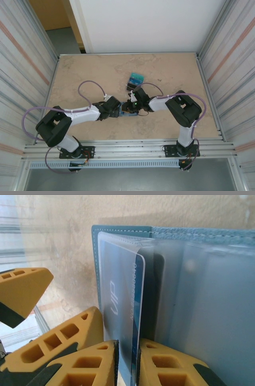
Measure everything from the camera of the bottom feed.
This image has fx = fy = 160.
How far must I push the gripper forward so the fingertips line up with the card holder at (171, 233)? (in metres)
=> The card holder at (171, 233): 0.008m.
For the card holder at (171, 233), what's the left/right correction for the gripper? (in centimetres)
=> Maybe 2.0cm to the right.
